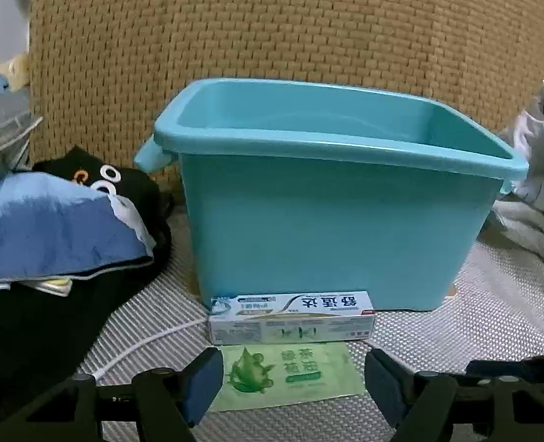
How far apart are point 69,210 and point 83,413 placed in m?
0.287

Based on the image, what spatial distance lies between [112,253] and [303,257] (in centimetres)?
15.8

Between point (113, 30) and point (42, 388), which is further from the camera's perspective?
point (113, 30)

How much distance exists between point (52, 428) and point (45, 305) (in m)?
0.225

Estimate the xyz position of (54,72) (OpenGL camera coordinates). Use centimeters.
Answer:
(-28.7, 20.4, -40.3)

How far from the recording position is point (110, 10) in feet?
1.247

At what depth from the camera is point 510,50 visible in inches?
16.87

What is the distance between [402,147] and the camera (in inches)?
8.11

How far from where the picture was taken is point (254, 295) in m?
0.279

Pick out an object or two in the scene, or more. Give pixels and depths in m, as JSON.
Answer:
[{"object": "toothpaste box", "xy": [291, 317], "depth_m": 0.257}, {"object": "tan woven mat", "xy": [298, 22], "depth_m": 0.411}, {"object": "sachet", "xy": [292, 374], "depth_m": 0.239}, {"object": "teal bin", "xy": [338, 210], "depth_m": 0.239}]

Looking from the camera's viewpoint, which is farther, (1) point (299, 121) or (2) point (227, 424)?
(1) point (299, 121)

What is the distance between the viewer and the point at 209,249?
0.257 m

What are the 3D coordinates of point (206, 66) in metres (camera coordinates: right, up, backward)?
(-0.081, 0.189, -0.422)

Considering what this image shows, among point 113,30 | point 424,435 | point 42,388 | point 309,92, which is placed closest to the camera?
point 424,435

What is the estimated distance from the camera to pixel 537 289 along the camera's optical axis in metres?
0.330

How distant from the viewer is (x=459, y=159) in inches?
8.11

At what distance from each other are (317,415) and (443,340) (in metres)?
0.133

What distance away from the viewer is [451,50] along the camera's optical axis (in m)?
0.429
